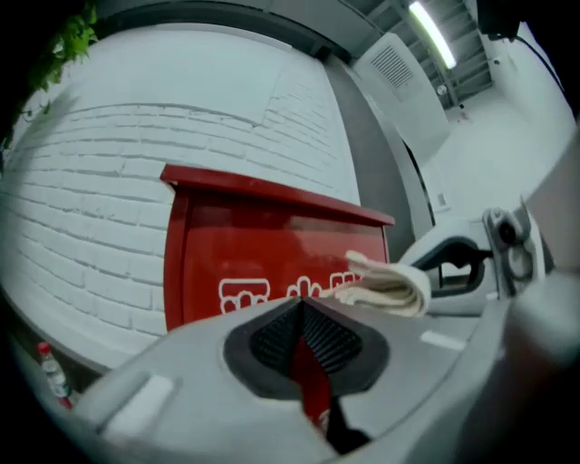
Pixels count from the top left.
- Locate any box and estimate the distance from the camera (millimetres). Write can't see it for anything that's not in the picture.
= (254, 254), 129 mm
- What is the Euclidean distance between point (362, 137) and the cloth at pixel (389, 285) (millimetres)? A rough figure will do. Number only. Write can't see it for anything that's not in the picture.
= 763
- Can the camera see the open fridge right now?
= No
